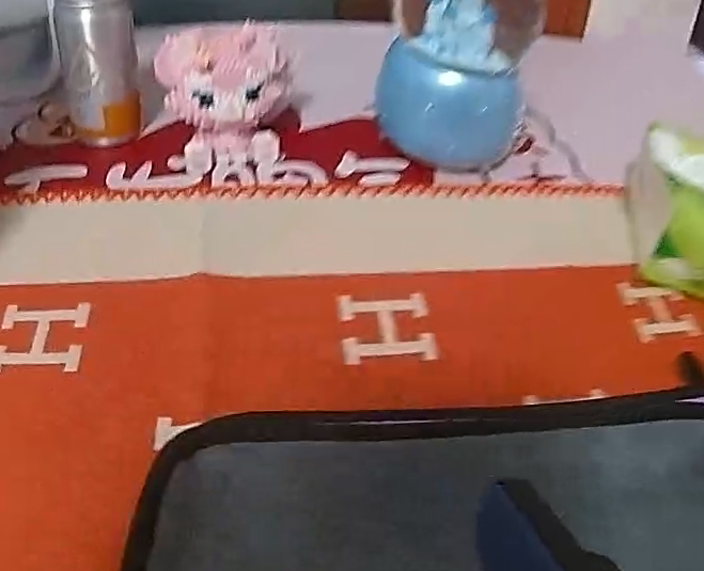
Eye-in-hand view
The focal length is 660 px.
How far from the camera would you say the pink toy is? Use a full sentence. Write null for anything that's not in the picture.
The distance from the camera to the pink toy is 0.376 m.
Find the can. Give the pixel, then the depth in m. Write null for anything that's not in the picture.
(94, 54), 0.374 m
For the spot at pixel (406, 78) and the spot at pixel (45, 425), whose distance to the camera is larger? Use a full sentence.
Of the spot at pixel (406, 78) and the spot at pixel (45, 425), the one with the larger depth is the spot at pixel (406, 78).
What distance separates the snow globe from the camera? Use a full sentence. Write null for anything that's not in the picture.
The snow globe appears at a camera distance of 0.397 m.
